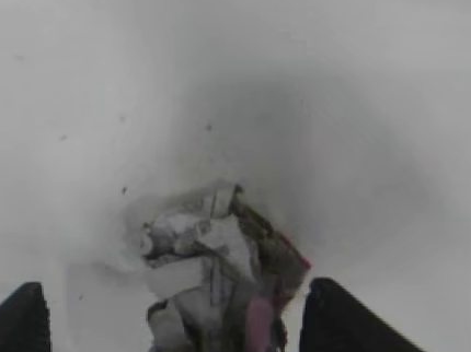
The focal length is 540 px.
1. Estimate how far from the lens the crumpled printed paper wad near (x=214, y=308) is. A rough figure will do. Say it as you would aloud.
ten centimetres
